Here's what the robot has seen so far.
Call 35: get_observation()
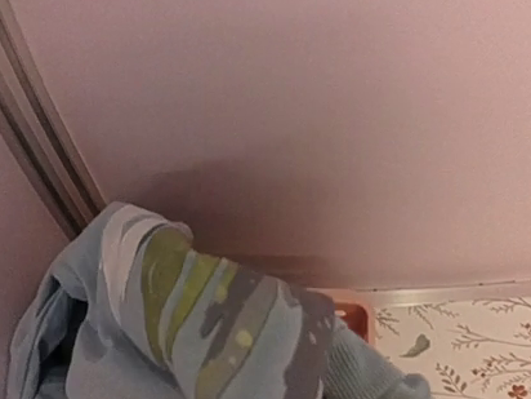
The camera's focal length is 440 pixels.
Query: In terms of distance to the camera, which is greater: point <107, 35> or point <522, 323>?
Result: point <522, 323>
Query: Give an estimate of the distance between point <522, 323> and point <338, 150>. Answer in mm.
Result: about 225 mm
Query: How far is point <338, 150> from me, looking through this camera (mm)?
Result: about 271 mm
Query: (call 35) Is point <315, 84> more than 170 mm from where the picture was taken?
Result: yes
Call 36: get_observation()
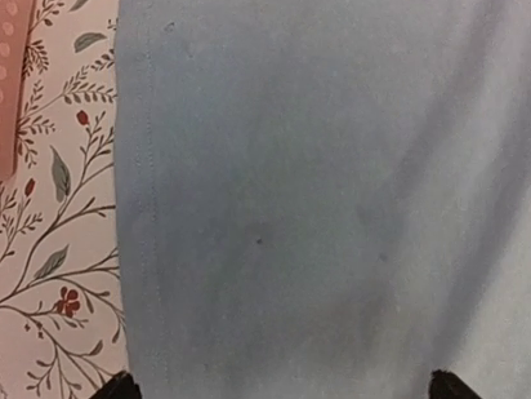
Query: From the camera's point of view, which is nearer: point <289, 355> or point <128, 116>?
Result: point <289, 355>
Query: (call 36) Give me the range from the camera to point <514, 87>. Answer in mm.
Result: about 164 mm
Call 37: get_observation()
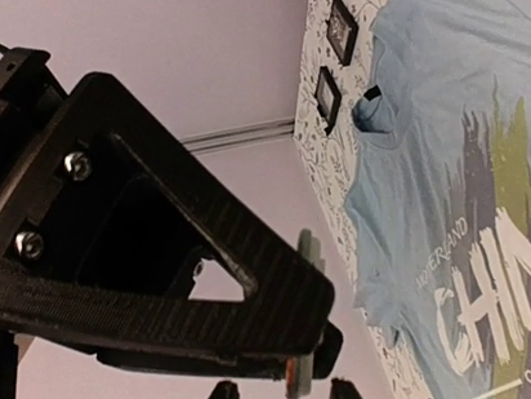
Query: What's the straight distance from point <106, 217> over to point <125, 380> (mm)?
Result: about 703 mm
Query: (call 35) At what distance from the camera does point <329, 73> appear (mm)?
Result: about 231 mm
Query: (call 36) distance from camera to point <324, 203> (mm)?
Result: about 179 mm
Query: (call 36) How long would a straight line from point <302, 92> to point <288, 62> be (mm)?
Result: about 17 mm
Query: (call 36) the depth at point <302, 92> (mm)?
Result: about 189 mm
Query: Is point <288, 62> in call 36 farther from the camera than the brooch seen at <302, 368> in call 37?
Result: yes
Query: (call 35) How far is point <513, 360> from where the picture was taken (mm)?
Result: about 301 mm
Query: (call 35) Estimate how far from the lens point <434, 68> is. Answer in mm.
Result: about 220 mm
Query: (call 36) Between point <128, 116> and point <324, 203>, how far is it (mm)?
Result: about 107 mm
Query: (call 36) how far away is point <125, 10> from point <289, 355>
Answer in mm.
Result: about 198 mm
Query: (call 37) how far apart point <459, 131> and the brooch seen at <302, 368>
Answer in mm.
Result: about 333 mm
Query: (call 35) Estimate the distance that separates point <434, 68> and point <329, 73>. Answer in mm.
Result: about 59 mm
